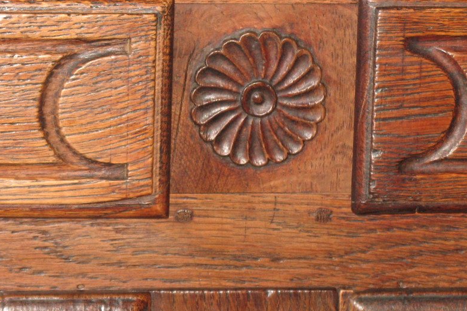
The point at x=442, y=215 — depth, in cm?

77.7 centimeters

camera to the carved rosette medallion distance pls
Measure in cm.

74.8 centimeters

Depth to the carved arc groove seen at x=458, y=106, please. Measure in cm.

75.0 centimeters

Please tell me the depth of the point at x=383, y=12 as seen from the camera. Measure in cm.

74.0 centimeters

Estimate the distance between the camera and the point at x=147, y=239. Measure in cm.

76.5 centimeters

i need the depth for the point at x=454, y=89
Measure in cm.

74.9 centimeters

What's the spatial distance between the carved rosette medallion seen at x=258, y=98 and the carved arc groove seen at x=458, y=106, in cm?

12.0 centimeters

